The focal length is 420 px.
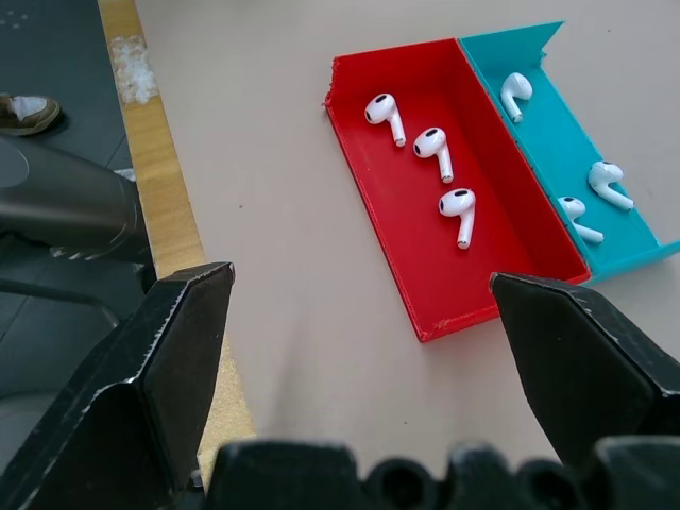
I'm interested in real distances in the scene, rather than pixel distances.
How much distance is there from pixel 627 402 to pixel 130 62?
11.03 inches

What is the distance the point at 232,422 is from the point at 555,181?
20.7 cm

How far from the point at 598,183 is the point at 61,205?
0.408 meters

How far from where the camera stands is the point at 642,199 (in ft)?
0.760

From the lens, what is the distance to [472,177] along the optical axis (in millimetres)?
228

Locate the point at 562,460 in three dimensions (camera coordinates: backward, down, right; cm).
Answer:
(-7.6, 3.8, 4.2)

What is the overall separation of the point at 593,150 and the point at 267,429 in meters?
0.234

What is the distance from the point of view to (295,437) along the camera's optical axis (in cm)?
17.1

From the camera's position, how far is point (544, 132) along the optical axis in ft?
0.809

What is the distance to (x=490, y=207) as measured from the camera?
22.2cm

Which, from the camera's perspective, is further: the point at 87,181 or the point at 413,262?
the point at 87,181

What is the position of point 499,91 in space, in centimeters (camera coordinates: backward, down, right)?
(-25.5, -9.9, 10.1)

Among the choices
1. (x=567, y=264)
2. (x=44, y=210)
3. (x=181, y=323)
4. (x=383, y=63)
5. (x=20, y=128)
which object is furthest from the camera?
(x=20, y=128)

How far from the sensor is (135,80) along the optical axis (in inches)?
9.46

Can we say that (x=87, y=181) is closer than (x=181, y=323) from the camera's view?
No

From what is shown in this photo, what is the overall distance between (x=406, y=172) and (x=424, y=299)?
71 millimetres

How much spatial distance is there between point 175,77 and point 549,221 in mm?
217

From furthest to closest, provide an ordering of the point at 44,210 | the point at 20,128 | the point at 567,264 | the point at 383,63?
the point at 20,128 → the point at 44,210 → the point at 383,63 → the point at 567,264

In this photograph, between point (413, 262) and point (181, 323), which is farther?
point (413, 262)

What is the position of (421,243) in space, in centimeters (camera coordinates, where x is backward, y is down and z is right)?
(-21.0, -0.5, 4.3)

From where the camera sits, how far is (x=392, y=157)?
0.229 m

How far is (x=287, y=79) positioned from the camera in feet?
0.816

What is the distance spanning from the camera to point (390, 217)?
0.703 feet
